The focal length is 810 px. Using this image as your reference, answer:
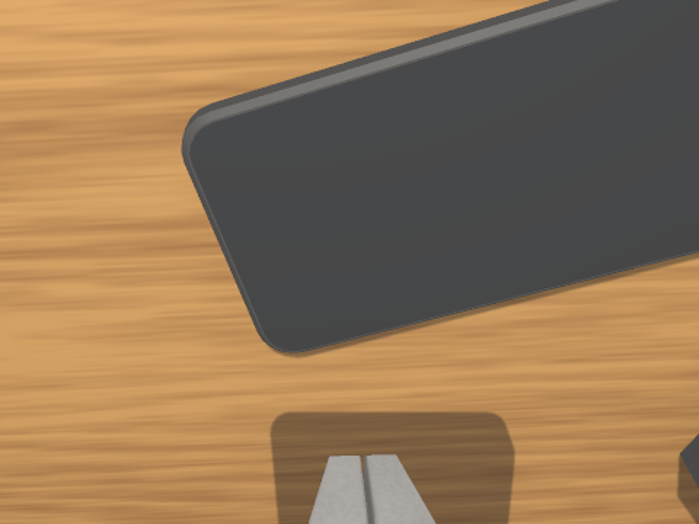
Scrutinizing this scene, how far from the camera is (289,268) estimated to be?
19.6cm

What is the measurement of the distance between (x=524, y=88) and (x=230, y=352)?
103 millimetres

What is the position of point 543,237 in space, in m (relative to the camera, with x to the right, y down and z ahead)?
(0.046, -0.006, 0.195)

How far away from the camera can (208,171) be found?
0.18 metres

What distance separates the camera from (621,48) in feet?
0.56

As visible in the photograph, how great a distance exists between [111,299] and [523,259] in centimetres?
10.4

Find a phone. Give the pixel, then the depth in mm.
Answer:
[490,163], 184 mm

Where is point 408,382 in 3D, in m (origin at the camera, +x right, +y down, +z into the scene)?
(0.016, 0.034, 0.228)

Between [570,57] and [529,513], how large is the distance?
151 millimetres

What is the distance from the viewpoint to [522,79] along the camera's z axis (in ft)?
0.57

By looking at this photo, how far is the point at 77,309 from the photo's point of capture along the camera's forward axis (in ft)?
0.68

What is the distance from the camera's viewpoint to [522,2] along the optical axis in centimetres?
17.3

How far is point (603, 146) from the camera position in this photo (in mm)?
183

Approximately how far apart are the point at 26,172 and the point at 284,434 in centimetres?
10.4

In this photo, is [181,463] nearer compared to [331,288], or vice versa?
[331,288]

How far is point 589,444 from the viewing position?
245 mm
